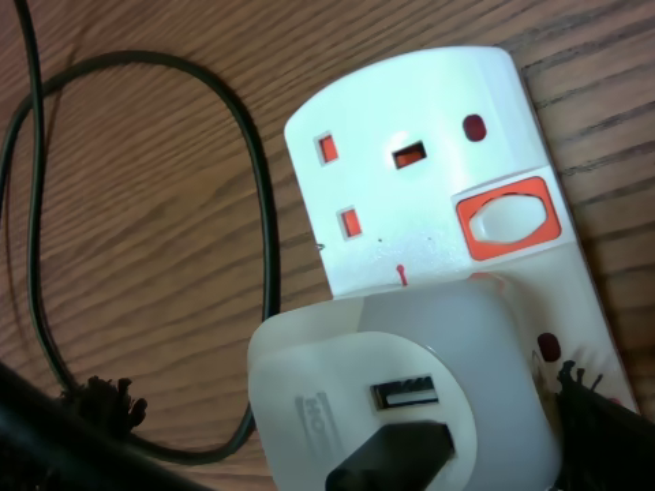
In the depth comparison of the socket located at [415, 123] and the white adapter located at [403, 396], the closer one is the white adapter.
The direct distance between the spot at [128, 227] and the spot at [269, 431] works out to fifteen centimetres.
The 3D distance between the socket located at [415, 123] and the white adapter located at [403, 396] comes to seven centimetres.
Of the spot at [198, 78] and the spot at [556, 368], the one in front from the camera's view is the spot at [556, 368].
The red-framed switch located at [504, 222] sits ten centimetres from the camera.
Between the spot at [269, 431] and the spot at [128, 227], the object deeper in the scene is the spot at [128, 227].
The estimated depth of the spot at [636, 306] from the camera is eleven centimetres.
